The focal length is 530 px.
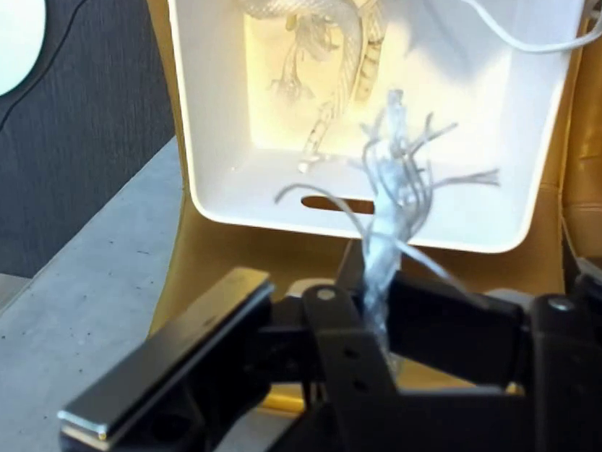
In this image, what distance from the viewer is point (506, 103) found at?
53.7 centimetres

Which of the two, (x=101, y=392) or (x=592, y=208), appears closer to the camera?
(x=101, y=392)

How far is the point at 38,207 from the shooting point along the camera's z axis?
1587 mm

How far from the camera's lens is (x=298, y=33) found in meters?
0.54

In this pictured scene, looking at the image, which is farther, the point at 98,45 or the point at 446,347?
the point at 98,45

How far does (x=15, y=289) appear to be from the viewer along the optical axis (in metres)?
1.67

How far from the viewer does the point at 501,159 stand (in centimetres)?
53.8

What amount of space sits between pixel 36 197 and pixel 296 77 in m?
1.29

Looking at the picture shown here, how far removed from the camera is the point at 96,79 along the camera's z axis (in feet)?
4.47

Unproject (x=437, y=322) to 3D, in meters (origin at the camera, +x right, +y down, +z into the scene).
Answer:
(0.036, 0.026, 0.144)

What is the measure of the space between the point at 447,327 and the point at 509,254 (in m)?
0.41

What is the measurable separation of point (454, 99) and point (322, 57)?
0.468ft

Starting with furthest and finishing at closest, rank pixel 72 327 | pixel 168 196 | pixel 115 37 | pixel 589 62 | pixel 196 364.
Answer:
pixel 115 37
pixel 168 196
pixel 72 327
pixel 589 62
pixel 196 364

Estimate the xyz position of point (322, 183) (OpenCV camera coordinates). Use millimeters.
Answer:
(23, -46, 571)

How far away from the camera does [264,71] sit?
1.894 ft

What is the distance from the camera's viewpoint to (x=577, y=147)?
0.56 metres

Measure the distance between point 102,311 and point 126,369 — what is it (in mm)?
684
